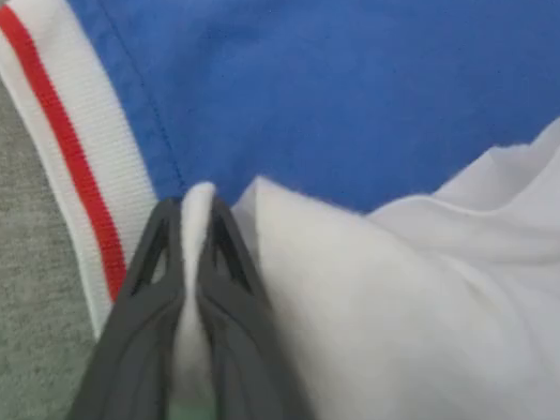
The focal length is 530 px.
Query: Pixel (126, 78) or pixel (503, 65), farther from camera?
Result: Pixel (503, 65)
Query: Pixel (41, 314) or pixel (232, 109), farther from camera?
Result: Pixel (232, 109)
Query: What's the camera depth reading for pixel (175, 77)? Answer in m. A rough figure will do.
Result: ~0.11 meters
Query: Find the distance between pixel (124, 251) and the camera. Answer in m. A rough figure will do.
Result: ~0.10 meters
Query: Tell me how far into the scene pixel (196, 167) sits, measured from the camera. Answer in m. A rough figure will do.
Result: ~0.11 meters
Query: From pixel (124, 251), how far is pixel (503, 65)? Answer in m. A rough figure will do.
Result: ~0.12 meters
